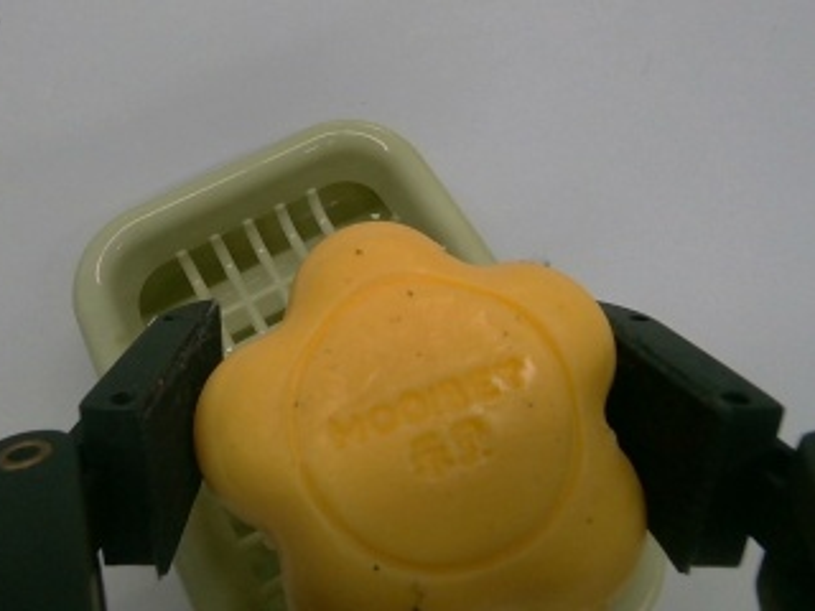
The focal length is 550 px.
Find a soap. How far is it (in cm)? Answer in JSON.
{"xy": [408, 449], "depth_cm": 6.6}
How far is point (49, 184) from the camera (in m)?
0.160
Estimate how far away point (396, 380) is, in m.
0.068
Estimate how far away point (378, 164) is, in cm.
13.0
